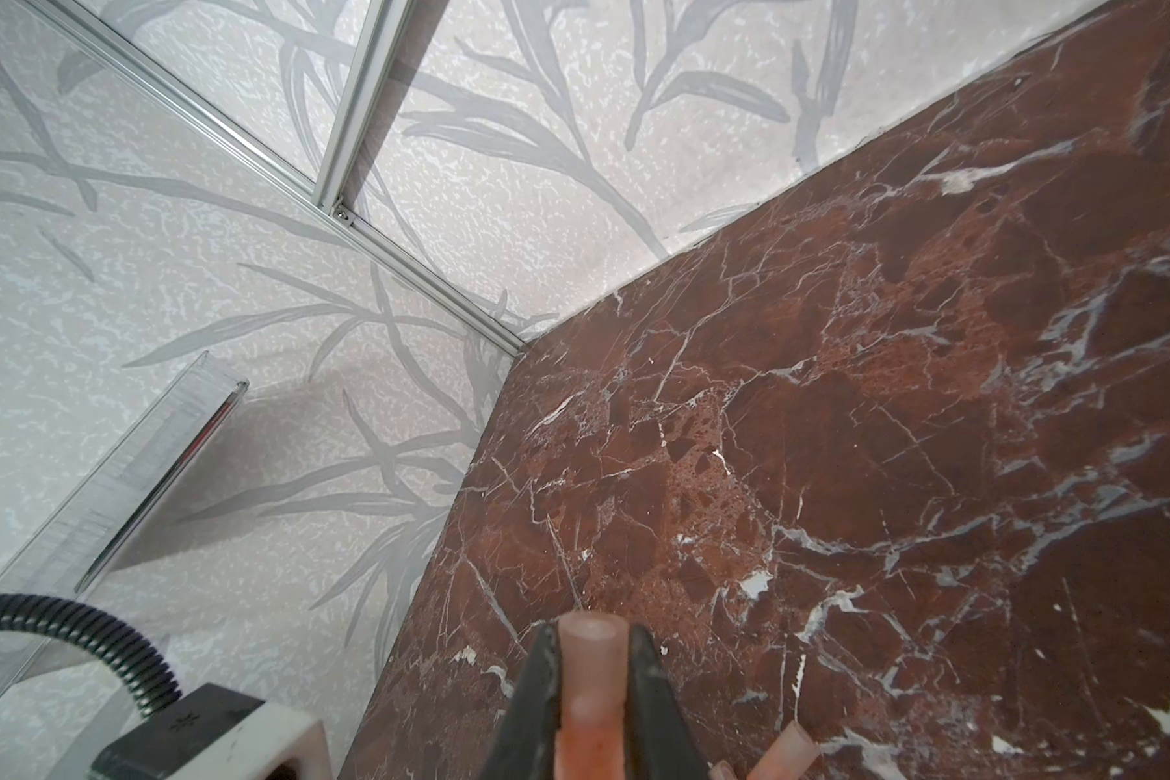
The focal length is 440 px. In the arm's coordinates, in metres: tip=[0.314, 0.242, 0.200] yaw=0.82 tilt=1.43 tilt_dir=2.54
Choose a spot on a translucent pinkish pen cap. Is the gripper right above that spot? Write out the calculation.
Translucent pinkish pen cap: pixel (591, 681)
Going straight down, the gripper lands at: (581, 644)
Gap right in the image ≈ 0.013 m
Gap up in the image ≈ -0.012 m
Image right, in the arm's axes = (cos(yaw), sin(yaw)) = (cos(0.82), sin(0.82)) = (0.682, 0.731)
Image up, in the arm's axes = (-sin(yaw), cos(yaw)) = (-0.731, 0.682)
Move = gap right * image right + gap up * image up = 0.013 * (0.682, 0.731) + (-0.012) * (-0.731, 0.682) = (0.018, 0.001) m
Goal = tip + move = (0.314, 0.242) + (0.018, 0.001) = (0.332, 0.243) m
Distance to move = sqrt(0.018^2 + 0.001^2) = 0.018 m
Lined up (within 0.02 m)? 0.018 < 0.02, so yes
